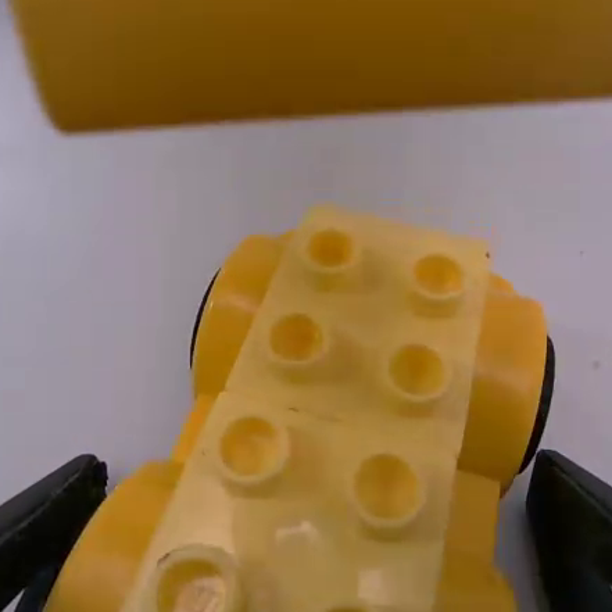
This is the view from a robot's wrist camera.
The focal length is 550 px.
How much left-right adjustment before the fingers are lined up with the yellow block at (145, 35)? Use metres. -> 0.008 to the left
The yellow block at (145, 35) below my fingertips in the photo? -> no
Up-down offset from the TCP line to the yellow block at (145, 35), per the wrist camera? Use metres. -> 0.072 up
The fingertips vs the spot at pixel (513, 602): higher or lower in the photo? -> higher
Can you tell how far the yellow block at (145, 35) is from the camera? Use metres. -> 0.022
